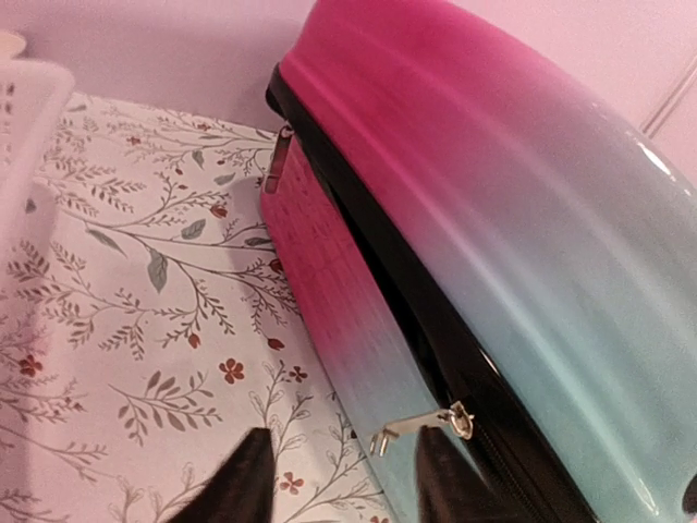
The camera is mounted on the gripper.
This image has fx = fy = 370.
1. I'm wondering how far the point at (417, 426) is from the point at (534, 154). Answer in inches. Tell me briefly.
That's roughly 5.0 inches.
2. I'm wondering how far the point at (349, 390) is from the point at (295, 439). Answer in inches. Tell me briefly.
That's roughly 1.8 inches.
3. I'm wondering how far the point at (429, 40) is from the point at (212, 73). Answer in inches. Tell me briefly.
That's roughly 12.5 inches.
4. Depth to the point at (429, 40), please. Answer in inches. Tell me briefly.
Somewhere near 5.9 inches.
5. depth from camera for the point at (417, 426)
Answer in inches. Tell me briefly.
6.2 inches or so.
